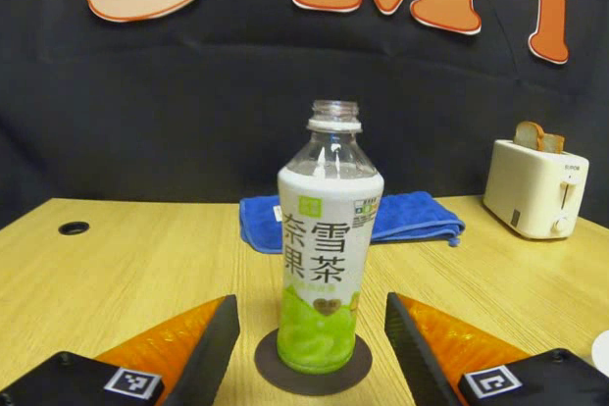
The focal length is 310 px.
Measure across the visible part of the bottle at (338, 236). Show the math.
Actual span ≈ 1.8 cm
Opposite edges: (283, 236), (369, 237)
Span in the image = sqrt((369 - 283)^2 + (237 - 236)^2) = 86 px
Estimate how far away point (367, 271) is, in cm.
13.3
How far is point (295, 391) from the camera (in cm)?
6.2
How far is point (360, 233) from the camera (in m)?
0.060
